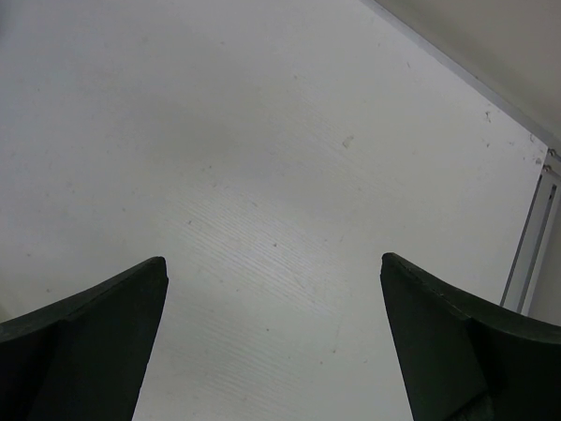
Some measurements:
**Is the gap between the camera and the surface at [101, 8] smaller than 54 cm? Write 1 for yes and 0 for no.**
1

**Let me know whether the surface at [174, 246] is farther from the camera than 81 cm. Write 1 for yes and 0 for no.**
0

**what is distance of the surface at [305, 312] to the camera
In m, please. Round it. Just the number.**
0.37

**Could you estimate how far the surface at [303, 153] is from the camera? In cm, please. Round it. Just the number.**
40

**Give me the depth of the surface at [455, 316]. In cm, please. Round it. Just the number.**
8

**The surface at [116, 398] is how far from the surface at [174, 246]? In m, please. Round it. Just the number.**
0.25

